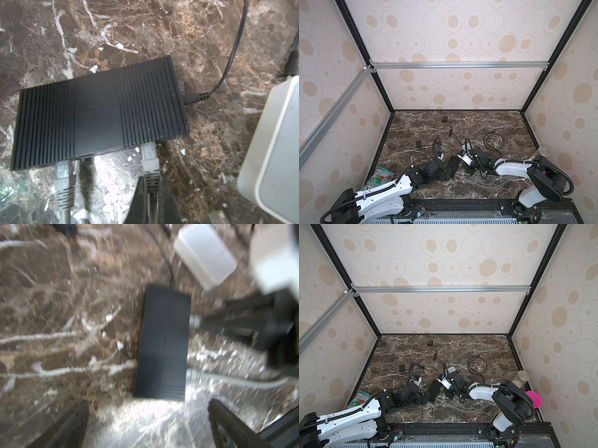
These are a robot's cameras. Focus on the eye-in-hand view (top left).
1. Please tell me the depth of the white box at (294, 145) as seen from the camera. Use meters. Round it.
0.09 meters
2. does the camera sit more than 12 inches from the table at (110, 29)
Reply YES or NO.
NO
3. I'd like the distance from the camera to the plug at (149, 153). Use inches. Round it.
4 inches
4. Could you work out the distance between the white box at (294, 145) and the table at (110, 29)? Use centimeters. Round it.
21 centimeters
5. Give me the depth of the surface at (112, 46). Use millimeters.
150 millimeters
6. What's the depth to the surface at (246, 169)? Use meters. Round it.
0.10 meters
